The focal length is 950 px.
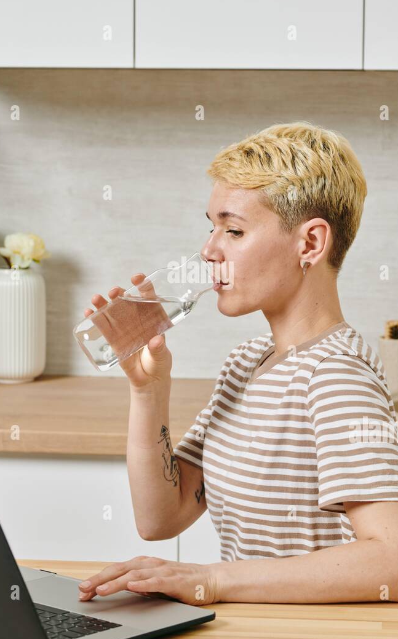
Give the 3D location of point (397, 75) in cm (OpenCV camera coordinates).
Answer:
(50, -62, 239)

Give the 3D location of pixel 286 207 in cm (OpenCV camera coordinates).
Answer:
(11, -14, 120)

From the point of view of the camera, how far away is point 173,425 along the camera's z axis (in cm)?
194

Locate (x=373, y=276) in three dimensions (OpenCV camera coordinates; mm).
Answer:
(452, -112, 2462)

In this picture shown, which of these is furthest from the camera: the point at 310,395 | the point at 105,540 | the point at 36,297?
the point at 36,297

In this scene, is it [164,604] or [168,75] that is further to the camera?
[168,75]

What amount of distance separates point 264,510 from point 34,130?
1.59 metres

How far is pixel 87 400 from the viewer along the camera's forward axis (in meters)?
2.23

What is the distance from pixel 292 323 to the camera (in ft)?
4.05

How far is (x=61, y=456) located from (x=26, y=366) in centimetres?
49

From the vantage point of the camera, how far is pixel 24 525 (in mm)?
1982

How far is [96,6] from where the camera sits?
2.08m

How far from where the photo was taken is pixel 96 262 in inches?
99.3

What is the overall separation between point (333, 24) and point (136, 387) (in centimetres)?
114

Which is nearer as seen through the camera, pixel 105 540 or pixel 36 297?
pixel 105 540

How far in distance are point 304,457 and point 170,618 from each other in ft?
1.03

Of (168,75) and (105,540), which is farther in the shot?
(168,75)

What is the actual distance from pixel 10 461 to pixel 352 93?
1.25m

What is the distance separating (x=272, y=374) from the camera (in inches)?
47.6

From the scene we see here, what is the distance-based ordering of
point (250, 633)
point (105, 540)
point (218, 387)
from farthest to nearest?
point (105, 540) → point (218, 387) → point (250, 633)

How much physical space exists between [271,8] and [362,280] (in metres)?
0.75

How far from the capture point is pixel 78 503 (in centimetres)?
196

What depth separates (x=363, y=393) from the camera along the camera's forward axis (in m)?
1.08
